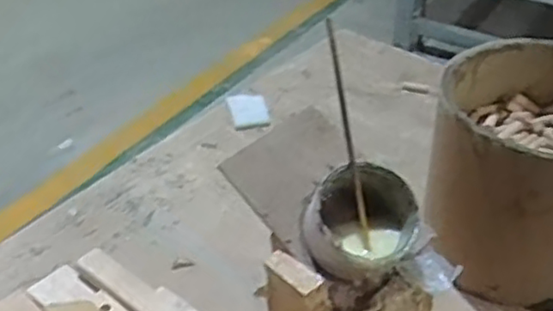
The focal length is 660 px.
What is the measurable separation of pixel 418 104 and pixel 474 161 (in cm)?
39.3

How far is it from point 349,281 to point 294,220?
65mm

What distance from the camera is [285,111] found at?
980mm

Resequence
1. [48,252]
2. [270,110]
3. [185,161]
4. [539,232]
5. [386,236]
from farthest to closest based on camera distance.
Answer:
[270,110] → [185,161] → [48,252] → [539,232] → [386,236]

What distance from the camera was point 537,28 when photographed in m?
2.56

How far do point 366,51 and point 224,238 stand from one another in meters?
0.46

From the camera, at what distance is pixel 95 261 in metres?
0.67

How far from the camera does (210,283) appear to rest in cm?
71.1

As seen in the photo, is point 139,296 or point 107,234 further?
point 107,234

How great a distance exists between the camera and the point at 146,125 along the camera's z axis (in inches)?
94.05

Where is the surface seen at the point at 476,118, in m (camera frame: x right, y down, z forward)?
(0.230, -0.043, 0.758)

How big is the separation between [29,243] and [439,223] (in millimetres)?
453

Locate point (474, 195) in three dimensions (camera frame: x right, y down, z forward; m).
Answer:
(0.181, 0.036, 0.598)

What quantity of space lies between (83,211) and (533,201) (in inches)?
20.01

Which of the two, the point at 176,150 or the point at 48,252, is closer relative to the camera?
the point at 48,252

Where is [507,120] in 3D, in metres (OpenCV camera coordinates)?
(0.257, -0.039, 0.730)

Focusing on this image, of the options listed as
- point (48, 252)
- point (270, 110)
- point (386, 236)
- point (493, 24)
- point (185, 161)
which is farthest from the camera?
point (493, 24)

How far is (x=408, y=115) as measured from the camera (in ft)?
3.11

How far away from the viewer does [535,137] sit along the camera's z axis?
0.71m

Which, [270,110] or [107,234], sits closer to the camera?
[107,234]

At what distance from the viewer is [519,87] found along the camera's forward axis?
29.40 inches

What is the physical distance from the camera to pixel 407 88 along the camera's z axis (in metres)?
1.00

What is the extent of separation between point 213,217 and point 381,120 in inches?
11.74
